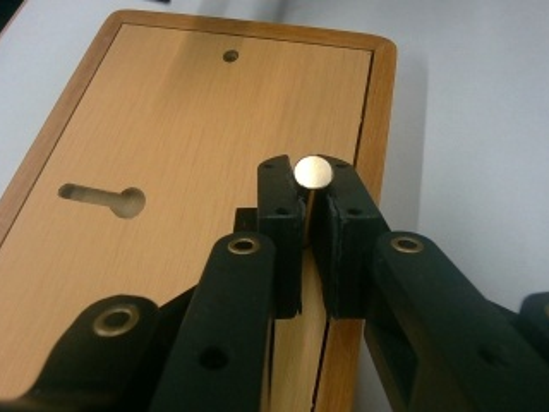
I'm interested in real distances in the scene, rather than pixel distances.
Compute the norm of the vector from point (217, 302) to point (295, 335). 0.040 m
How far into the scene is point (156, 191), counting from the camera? 0.113 m
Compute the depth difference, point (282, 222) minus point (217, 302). 0.021 m
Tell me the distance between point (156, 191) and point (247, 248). 0.049 m
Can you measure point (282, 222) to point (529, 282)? 0.073 m
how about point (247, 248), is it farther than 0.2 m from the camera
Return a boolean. false
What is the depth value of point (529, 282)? 0.100 m
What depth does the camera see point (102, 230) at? 0.106 m
